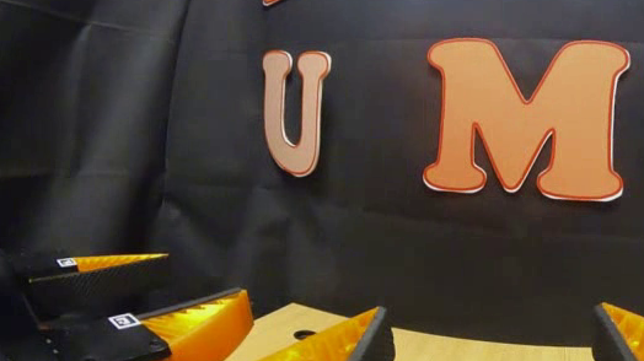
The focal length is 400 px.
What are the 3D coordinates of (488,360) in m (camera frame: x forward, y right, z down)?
(0.647, 0.282, 0.412)

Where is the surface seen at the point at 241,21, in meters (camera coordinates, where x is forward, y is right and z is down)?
(0.927, -0.241, -0.437)

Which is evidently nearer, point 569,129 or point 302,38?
point 569,129

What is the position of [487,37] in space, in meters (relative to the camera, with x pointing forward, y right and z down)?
(0.615, 0.285, -0.296)

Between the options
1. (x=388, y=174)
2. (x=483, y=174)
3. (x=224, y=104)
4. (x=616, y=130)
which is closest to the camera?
(x=616, y=130)

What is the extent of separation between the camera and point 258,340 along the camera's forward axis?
2.635 ft

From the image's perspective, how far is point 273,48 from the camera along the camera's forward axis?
0.907 metres

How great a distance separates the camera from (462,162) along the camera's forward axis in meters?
0.664

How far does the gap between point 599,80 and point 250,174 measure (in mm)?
817

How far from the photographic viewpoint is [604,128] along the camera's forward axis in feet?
1.686

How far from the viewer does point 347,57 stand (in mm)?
786

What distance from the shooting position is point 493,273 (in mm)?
676

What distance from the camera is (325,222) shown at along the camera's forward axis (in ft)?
2.875

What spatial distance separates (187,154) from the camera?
100.8 cm

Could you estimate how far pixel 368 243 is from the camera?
821 millimetres

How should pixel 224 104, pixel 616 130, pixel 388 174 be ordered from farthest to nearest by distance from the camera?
pixel 224 104 → pixel 388 174 → pixel 616 130

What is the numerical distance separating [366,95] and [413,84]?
0.104m

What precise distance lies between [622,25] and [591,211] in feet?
1.290

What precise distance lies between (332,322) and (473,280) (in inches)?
14.70

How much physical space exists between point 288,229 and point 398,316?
34.8cm

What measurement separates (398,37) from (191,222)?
0.758 m

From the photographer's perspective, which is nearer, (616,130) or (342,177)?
(616,130)
